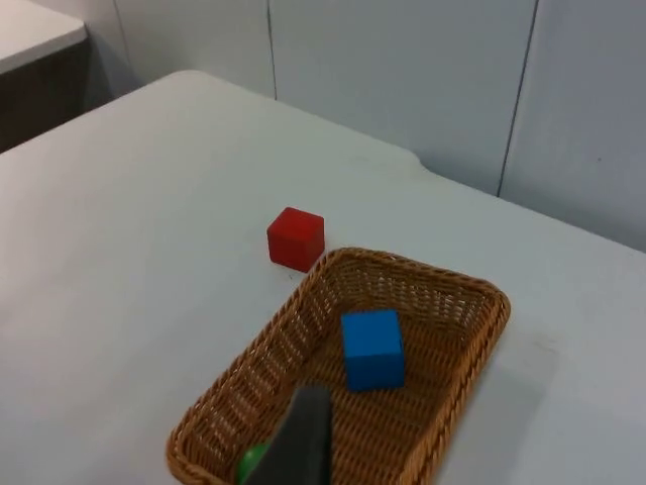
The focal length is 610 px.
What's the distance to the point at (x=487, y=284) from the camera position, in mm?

~578 mm

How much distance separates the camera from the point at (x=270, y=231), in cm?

~67.8 cm

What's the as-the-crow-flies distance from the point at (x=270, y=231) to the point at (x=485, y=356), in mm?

~275 mm

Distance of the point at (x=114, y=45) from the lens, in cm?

~122.0 cm

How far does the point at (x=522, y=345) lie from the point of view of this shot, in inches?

~24.0 in

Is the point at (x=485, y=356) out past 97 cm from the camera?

nope

